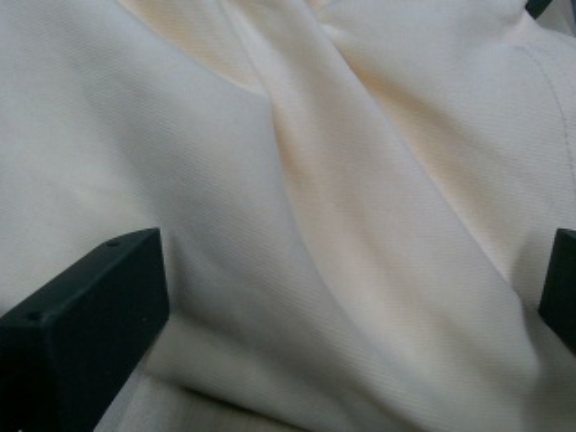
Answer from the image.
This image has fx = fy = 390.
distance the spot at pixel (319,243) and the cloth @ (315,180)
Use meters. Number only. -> 0.015
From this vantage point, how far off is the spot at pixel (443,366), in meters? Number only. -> 0.081
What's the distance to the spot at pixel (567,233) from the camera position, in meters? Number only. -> 0.074
